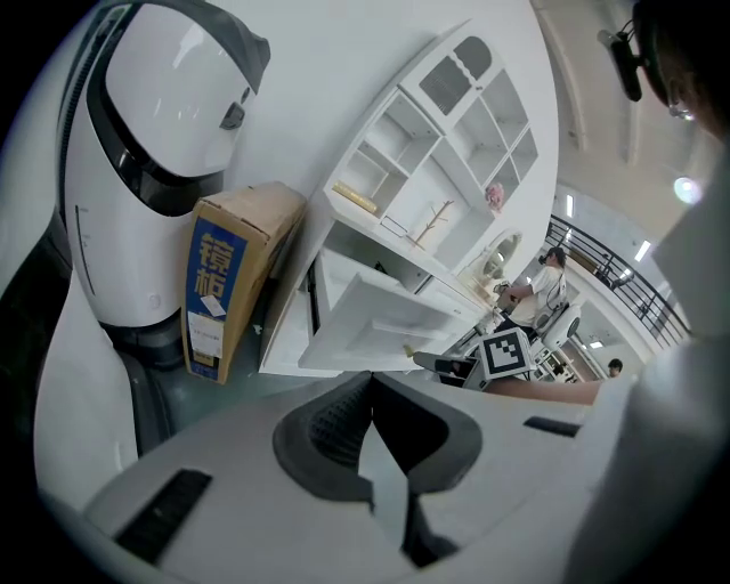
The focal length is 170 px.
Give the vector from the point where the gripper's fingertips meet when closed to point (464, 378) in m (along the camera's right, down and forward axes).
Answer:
(0.148, 0.087, 0.126)

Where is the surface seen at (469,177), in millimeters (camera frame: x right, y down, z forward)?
(559, -615, 760)

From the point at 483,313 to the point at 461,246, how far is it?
506mm

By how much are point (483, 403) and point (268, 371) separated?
83.9 centimetres

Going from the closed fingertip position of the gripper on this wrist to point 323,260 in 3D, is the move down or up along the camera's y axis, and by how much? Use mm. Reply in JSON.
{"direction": "up", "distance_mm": 120}

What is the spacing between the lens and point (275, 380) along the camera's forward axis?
26.92 inches

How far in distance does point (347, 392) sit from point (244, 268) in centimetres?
32.4

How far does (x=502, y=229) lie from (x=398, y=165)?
1462 millimetres

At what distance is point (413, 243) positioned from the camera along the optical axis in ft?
3.204

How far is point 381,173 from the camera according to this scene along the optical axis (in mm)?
824

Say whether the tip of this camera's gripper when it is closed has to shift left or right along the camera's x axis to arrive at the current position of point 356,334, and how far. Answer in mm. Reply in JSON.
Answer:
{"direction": "left", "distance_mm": 24}

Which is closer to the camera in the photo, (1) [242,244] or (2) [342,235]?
(1) [242,244]

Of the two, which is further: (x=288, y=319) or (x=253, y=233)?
(x=288, y=319)

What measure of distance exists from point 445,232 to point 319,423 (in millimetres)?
1399

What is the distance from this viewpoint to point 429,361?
292 millimetres

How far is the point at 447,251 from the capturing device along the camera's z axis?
1221 millimetres

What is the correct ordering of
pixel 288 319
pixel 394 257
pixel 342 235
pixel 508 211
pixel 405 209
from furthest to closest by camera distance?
pixel 508 211 → pixel 405 209 → pixel 342 235 → pixel 394 257 → pixel 288 319

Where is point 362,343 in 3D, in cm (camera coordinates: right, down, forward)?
(-0.8, 9.1, 28.3)

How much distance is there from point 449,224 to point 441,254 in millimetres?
242

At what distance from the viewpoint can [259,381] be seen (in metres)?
0.633

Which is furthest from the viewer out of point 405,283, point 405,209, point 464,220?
point 464,220

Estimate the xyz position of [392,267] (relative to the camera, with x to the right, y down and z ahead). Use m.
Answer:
(0.113, -0.098, 0.735)

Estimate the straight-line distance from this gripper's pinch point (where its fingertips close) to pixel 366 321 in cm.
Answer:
13.9

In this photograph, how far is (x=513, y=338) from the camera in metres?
0.198

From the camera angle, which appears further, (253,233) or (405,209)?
(405,209)

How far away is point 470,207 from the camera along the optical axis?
3.657 feet

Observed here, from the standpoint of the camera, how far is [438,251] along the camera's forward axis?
1.279 m
